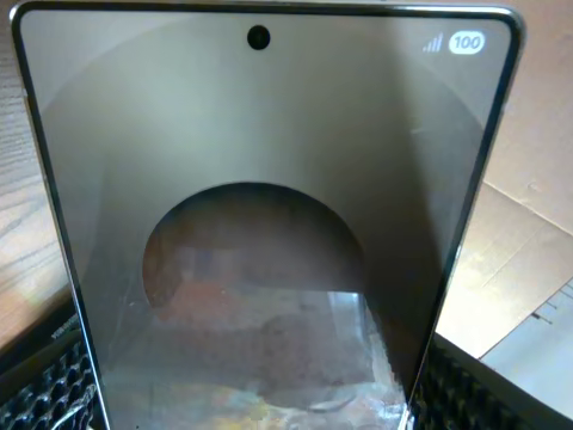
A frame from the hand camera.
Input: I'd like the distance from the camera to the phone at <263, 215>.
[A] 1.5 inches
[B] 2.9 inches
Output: B
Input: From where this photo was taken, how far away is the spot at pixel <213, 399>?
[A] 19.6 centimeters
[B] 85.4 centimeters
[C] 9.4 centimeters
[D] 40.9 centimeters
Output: C
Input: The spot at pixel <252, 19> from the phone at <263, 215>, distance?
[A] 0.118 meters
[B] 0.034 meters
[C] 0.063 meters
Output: B
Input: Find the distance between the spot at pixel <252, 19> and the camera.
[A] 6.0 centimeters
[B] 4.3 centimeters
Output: A
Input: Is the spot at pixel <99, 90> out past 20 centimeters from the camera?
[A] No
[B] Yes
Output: A
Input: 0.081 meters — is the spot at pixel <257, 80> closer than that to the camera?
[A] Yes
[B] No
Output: A
